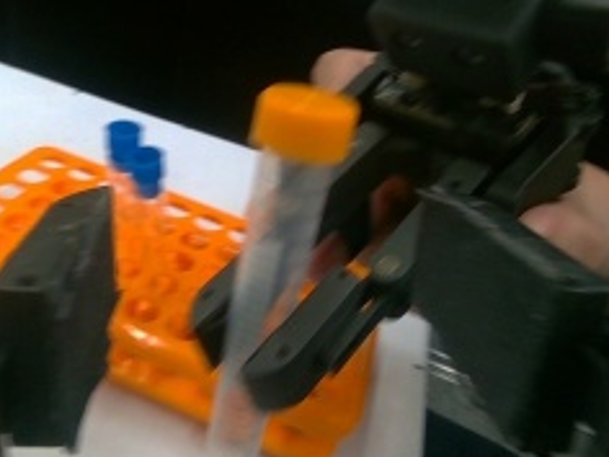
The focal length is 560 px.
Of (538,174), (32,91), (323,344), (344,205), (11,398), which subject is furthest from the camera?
(32,91)

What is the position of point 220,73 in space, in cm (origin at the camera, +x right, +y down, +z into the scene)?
(-17.6, -32.2, 114.4)

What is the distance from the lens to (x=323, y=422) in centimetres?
24.6

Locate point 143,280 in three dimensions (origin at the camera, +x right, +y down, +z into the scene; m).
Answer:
(-0.083, 0.027, 0.279)

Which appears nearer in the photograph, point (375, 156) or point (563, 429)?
point (563, 429)

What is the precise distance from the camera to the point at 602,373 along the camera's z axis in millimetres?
77

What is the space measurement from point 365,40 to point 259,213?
981 millimetres

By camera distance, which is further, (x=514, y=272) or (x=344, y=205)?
(x=344, y=205)

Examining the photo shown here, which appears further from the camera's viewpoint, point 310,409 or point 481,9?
point 310,409

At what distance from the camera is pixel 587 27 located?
0.142 m

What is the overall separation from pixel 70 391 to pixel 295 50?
107.5cm

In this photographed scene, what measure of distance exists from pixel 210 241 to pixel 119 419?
110 millimetres

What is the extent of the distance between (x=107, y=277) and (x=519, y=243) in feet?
0.203

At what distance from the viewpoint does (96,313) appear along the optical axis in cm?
8.0

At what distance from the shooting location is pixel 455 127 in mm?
172

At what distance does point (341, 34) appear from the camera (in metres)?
1.046

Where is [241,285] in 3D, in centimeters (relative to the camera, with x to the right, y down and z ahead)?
(-1.6, 1.4, 13.9)

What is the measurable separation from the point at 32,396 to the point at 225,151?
1.488ft

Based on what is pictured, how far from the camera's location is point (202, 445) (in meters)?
0.268

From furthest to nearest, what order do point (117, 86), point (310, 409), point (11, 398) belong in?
point (117, 86), point (310, 409), point (11, 398)

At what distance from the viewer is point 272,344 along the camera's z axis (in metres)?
0.135

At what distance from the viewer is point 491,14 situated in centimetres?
14.3

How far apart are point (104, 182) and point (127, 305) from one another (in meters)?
0.112
